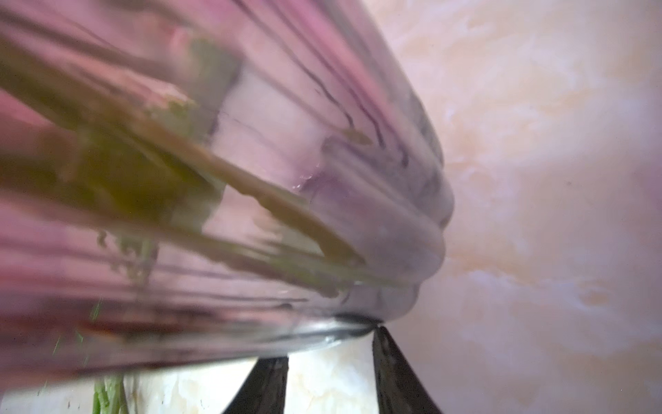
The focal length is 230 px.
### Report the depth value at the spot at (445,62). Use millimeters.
Roughly 121 mm from the viewpoint.

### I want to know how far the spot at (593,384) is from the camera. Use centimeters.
I'd say 7.5 cm.

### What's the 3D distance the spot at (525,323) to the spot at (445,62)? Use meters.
Estimated: 0.117 m.

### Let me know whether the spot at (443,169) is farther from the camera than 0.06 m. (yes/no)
yes

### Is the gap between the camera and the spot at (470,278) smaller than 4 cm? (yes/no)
no

